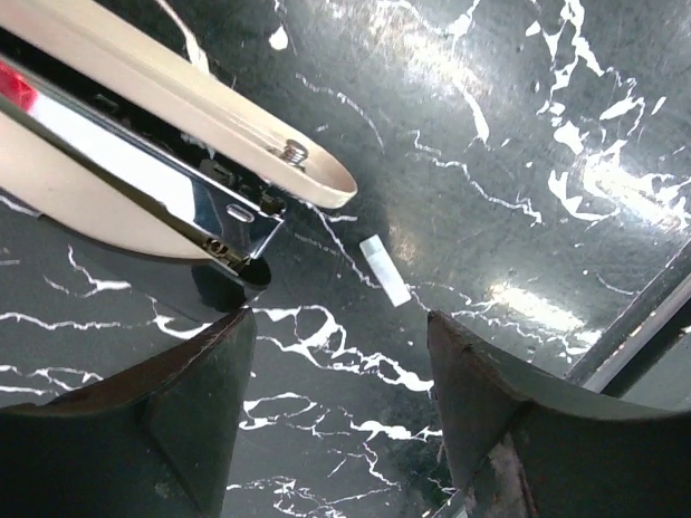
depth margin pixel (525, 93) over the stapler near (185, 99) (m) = 0.041
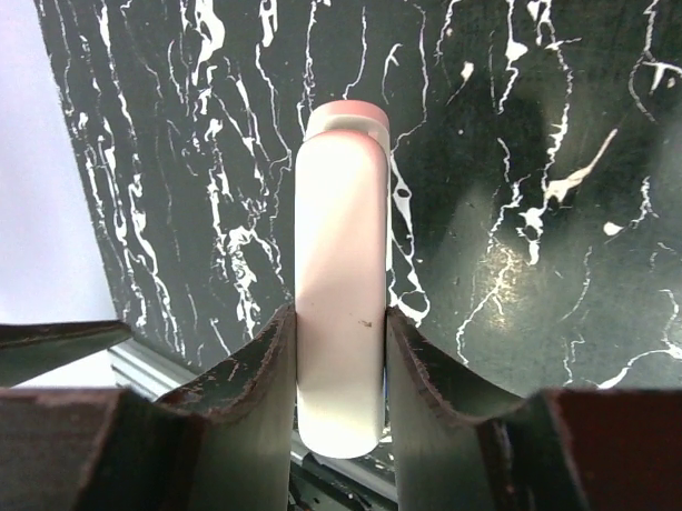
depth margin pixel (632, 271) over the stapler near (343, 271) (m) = 0.045
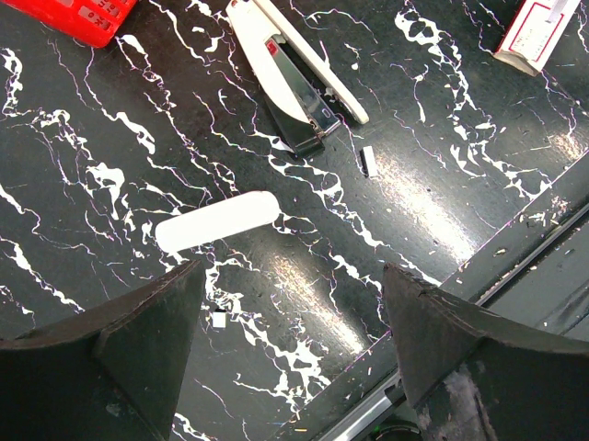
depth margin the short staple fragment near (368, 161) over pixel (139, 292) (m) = 0.214
